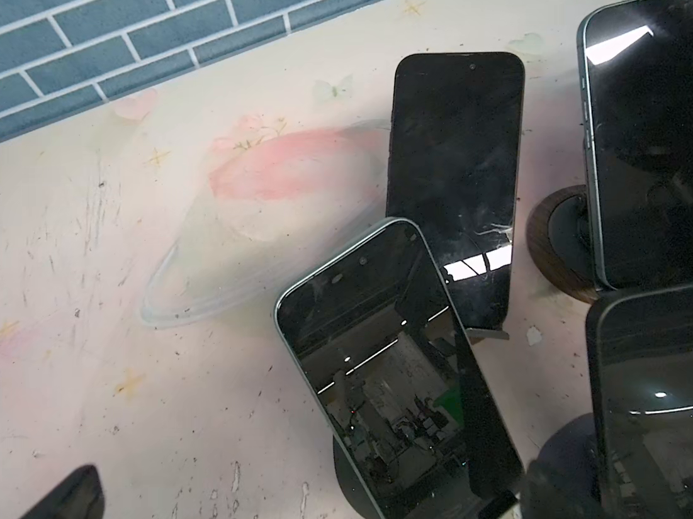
Specify the displacement of the fingertips to the phone near [653, 45], resolved along the gripper's left-right, up-down and forward-back axes. A rough figure will do.
Answer:
The phone near [653, 45] is 7 inches right, 3 inches up and 7 inches forward.
Which way should the end effector shift to line up with the dark round stand near [557, 226], left or right?
Answer:
My answer: right.
The dark round stand near [557, 226] is how far from the camera? A rough figure will do.
Answer:
Looks like 12 inches.
